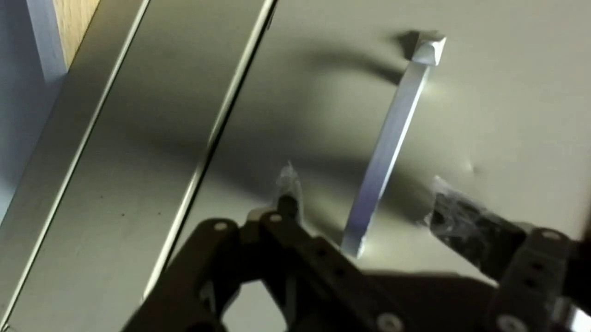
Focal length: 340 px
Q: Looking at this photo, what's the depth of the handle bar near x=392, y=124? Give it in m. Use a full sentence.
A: The handle bar near x=392, y=124 has a depth from the camera of 0.140 meters.
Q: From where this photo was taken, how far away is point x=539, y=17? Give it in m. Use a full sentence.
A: From where the picture was taken, point x=539, y=17 is about 0.165 meters away.
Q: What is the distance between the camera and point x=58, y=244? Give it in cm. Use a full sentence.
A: In this image, the depth of point x=58, y=244 is roughly 20.7 centimeters.
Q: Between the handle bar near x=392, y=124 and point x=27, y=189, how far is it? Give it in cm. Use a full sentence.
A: The direct distance between point x=27, y=189 and the handle bar near x=392, y=124 works out to 23.2 centimeters.
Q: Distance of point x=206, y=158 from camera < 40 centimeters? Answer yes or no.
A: Yes.
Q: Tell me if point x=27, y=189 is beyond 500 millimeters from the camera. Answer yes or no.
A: No.
